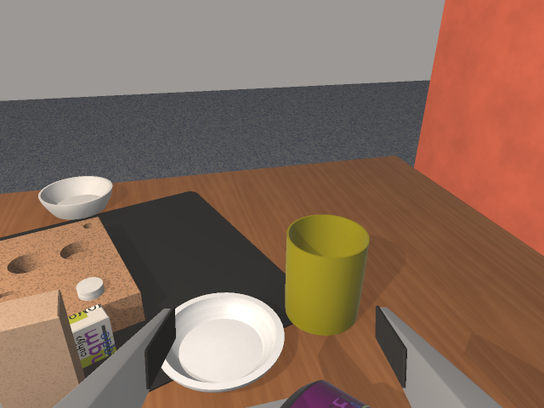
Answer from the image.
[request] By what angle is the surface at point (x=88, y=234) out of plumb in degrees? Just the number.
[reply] 90
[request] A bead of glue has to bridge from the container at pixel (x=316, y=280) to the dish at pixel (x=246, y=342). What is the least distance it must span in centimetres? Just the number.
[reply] 1.5
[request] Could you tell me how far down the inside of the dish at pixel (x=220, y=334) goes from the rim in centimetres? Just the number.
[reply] 1.3
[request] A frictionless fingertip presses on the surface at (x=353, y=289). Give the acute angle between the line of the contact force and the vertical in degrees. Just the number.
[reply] 89
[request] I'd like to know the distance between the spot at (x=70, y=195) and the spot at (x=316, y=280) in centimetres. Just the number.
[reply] 36.0
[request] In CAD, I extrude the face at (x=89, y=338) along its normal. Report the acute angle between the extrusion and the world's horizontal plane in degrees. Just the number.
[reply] 0
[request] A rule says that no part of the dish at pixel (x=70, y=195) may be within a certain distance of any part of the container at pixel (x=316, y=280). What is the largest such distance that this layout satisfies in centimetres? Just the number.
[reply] 24.9
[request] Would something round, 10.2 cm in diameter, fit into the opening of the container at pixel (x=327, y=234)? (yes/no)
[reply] no
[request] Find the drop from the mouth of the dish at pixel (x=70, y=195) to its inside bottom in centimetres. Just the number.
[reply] 2.1
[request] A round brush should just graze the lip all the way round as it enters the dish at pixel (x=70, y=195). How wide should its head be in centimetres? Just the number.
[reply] 7.5
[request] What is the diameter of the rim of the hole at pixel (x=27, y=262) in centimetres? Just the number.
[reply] 2.9
